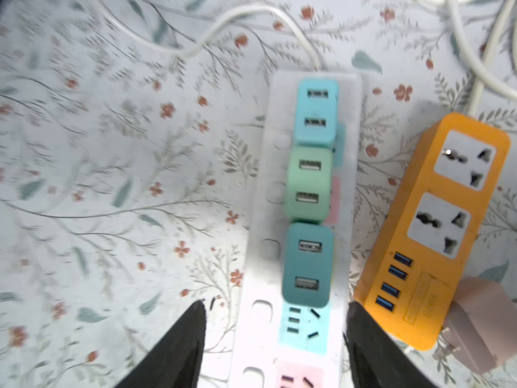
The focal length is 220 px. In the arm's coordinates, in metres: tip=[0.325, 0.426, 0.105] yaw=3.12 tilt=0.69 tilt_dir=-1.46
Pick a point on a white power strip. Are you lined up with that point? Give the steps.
White power strip: at (256, 296)
Where the gripper would land, going straight down: (283, 302)
Error right in the picture ≈ -0.025 m
Error up in the picture ≈ -0.007 m (as if seen from straight overhead; perspective puts the point's pixel above the landing spot)
Picture right, in the arm's axes = (cos(yaw), sin(yaw)) = (cos(3.12), sin(3.12)) = (-1.000, 0.022)
Picture up, in the arm's axes = (-sin(yaw), cos(yaw)) = (-0.022, -1.000)
Move = error right × picture right + error up × picture up = -0.025 × (-1.000, 0.022) + (-0.007) × (-0.022, -1.000) = (0.025, 0.006) m
New position = tip + move = (0.325, 0.426) + (0.025, 0.006) = (0.350, 0.432) m
Length of the move = √(0.025² + 0.006²) = 0.026 m
Lined up (within 0.02 m)? 0.026 ≥ 0.02, so no
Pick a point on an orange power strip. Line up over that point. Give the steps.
Orange power strip: at (437, 219)
Where the gripper would land, going straight down: (283, 302)
Error right in the picture ≈ 0.107 m
Error up in the picture ≈ 0.045 m
Picture right, in the arm's axes = (cos(yaw), sin(yaw)) = (cos(3.12), sin(3.12)) = (-1.000, 0.022)
Picture up, in the arm's axes = (-sin(yaw), cos(yaw)) = (-0.022, -1.000)
Move = error right × picture right + error up × picture up = 0.107 × (-1.000, 0.022) + 0.045 × (-0.022, -1.000) = (-0.108, -0.043) m
New position = tip + move = (0.325, 0.426) + (-0.108, -0.043) = (0.217, 0.383) m
Length of the move = √((-0.108)² + (-0.043)²) = 0.116 m
Lined up before the move (within 0.02 m)? 0.116 ≥ 0.02, so no
